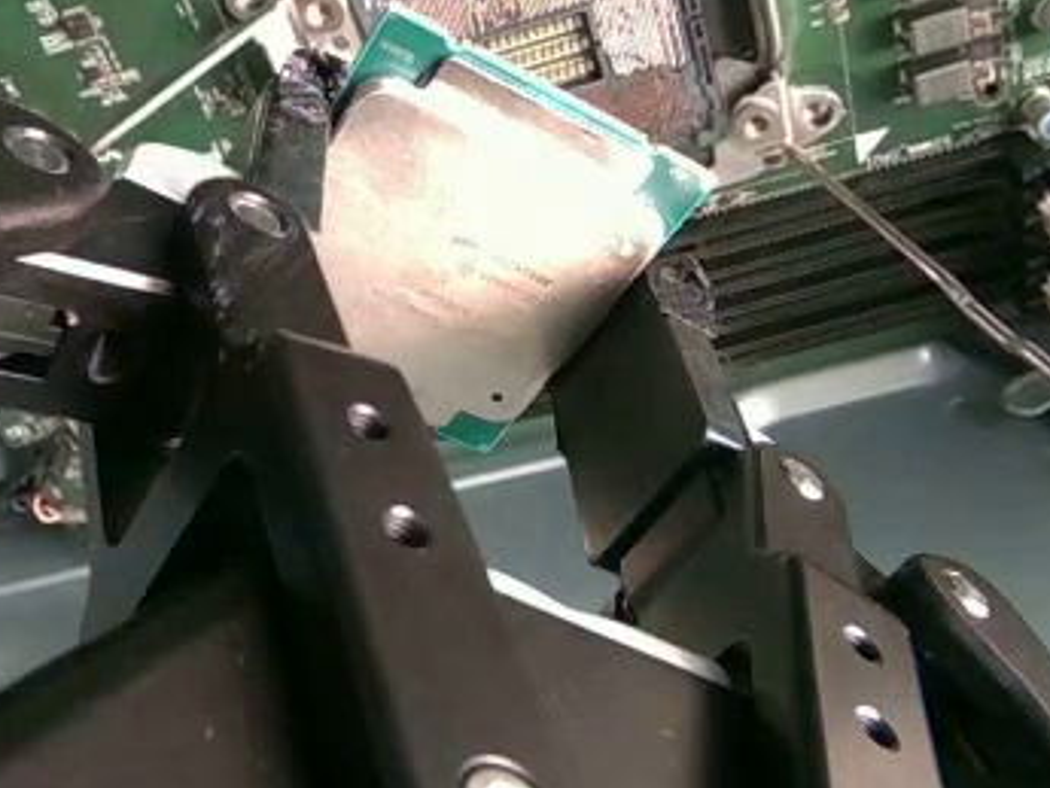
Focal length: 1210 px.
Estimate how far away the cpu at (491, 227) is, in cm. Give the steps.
Physical size ≈ 4.5 cm
Endpoints: (332, 84), (597, 322)
Apparent size = √((597 − 332)² + (322 − 84)²) = 356 px
Distance = focal length × physical size / apparent size = 1210 × 4.5 / 356 = 15.3 cm
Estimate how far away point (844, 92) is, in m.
0.227
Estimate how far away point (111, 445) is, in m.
0.117
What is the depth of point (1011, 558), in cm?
21.7
